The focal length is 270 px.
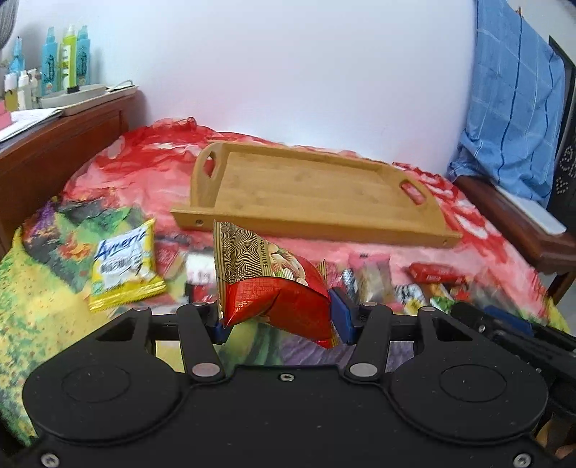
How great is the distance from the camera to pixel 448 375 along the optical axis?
0.05m

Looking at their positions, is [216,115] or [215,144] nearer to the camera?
[215,144]

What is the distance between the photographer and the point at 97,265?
20.5cm

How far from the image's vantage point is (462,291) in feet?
0.84

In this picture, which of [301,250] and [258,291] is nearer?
[258,291]

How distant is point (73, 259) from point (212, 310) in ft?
0.74

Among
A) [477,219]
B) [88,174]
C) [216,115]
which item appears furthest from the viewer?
[216,115]

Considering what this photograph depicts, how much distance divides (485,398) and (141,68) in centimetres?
84.0

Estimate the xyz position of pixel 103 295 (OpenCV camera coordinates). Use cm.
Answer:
(-15.7, 5.9, 18.7)

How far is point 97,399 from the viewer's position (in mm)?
40

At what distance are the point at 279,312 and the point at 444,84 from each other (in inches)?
31.59

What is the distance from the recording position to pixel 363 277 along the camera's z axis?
24.4 cm

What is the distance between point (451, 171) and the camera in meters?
0.69

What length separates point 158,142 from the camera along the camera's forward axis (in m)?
0.54

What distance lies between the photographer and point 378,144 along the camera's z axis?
0.71 meters

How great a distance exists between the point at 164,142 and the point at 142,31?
35.8 centimetres

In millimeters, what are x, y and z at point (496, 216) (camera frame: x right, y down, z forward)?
(508, -24, 503)

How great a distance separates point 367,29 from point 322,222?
1.914 feet

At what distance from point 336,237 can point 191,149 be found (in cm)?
31.5

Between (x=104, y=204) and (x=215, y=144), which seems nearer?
(x=104, y=204)

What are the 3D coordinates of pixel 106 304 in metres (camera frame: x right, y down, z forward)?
(-0.155, 0.067, 0.187)

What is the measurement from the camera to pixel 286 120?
2.226 ft

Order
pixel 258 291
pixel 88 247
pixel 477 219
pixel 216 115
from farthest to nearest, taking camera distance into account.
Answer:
pixel 216 115, pixel 477 219, pixel 88 247, pixel 258 291
